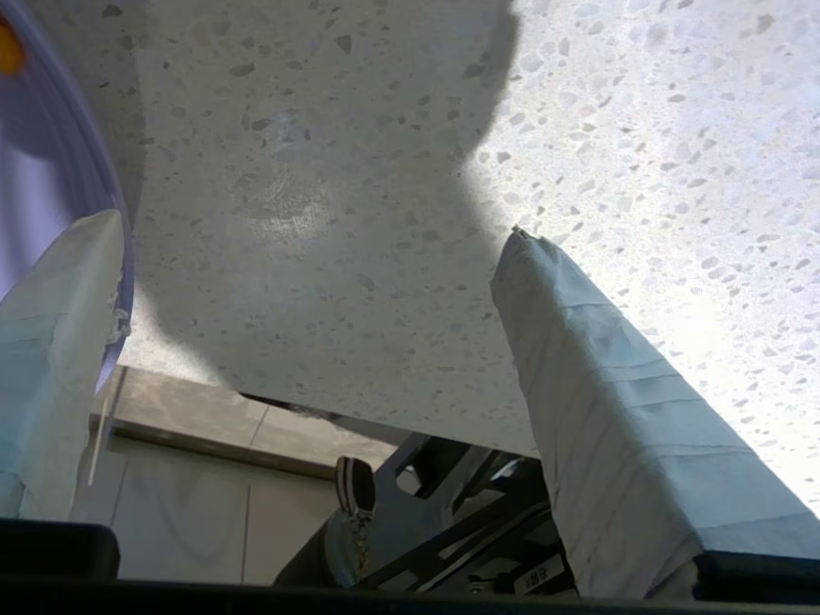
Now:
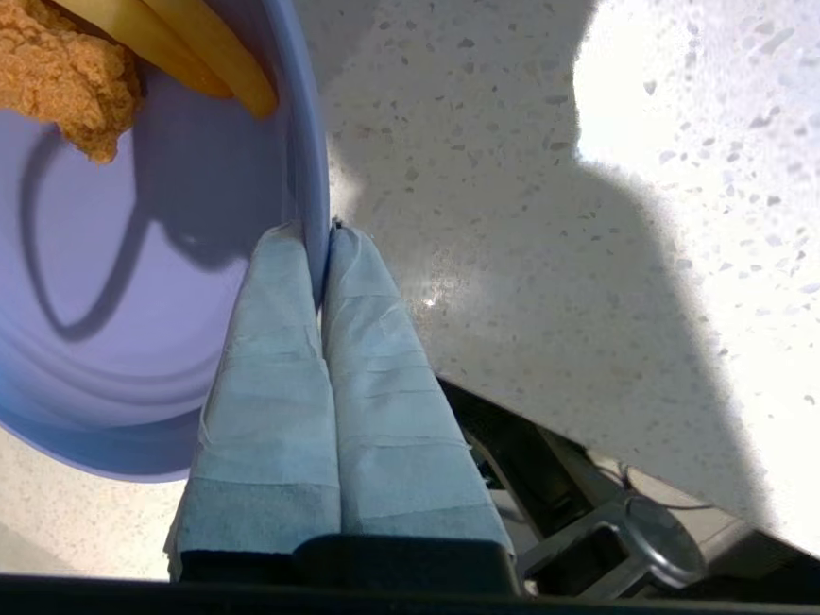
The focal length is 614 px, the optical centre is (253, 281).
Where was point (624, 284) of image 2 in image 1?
[375, 266]
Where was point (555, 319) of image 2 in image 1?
[314, 312]
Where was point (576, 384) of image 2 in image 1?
[354, 371]
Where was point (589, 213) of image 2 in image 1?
[317, 196]
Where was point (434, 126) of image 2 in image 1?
[110, 120]
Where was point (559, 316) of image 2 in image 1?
[317, 308]
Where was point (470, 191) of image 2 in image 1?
[179, 190]
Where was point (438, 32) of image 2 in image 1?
[73, 0]
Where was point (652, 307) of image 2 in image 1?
[408, 284]
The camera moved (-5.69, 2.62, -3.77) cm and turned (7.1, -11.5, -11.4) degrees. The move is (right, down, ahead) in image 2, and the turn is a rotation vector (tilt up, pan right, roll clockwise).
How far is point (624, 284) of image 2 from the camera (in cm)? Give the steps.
Match in image 1: (375, 266)
Lens distortion: small
Corrected for the turn = (375, 266) rotated by (-7.1, 11.5, 11.4) degrees = (504, 383)
Disparity in x = 504 - 624 = -120 px
Pixels from centre = 504 - 253 = 251 px
Depth = (focal length * move right - pixels from centre * move ahead) / disparity = (614 * (-5.69) - 251 * (-3.77)) / (-120) = (-3493.66 - (-946.27)) / (-120) = -2547.39 / (-120) = 21.2 cm
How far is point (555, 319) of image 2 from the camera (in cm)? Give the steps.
Match in image 1: (314, 312)
Lens distortion: small
Corrected for the turn = (314, 312) rotated by (-7.1, 11.5, 11.4) degrees = (428, 417)
Disparity in x = 428 - 555 = -127 px
Pixels from centre = 428 - 253 = 175 px
Depth = (focal length * move right - pixels from centre * move ahead) / disparity = (614 * (-5.69) - 175 * (-3.77)) / (-127) = (-3493.66 - (-659.75)) / (-127) = -2833.91 / (-127) = 22.3 cm
